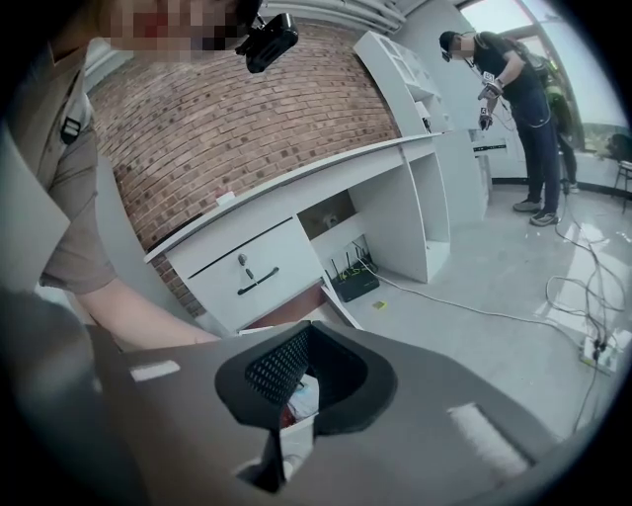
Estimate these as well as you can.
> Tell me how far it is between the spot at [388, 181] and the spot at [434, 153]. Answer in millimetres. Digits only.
328
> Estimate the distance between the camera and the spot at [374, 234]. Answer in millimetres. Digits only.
892
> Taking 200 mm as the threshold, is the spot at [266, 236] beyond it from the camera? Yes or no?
Yes.
